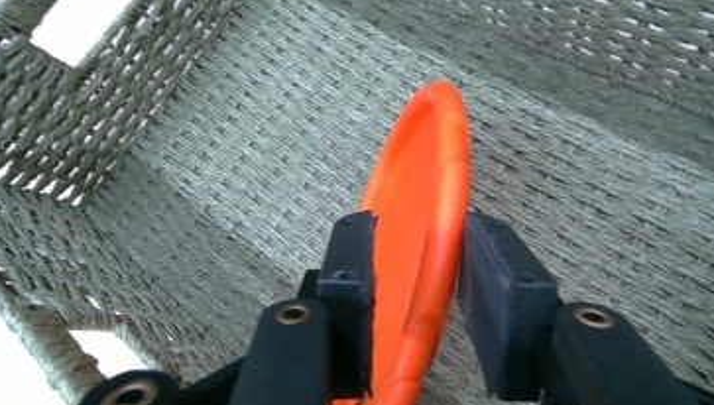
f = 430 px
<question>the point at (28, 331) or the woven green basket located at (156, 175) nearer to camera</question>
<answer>Pretty sure it's the point at (28, 331).</answer>
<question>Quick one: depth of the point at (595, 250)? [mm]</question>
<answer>Somewhere near 210 millimetres.</answer>
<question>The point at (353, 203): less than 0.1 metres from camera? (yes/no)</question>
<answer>no</answer>
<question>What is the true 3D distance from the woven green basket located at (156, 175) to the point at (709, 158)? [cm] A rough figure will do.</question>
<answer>They're about 34 centimetres apart.</answer>
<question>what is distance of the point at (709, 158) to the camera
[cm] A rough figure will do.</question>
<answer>The camera is 20 centimetres from the point at (709, 158).</answer>
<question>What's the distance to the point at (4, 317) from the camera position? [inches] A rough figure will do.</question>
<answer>Somewhere near 6 inches.</answer>
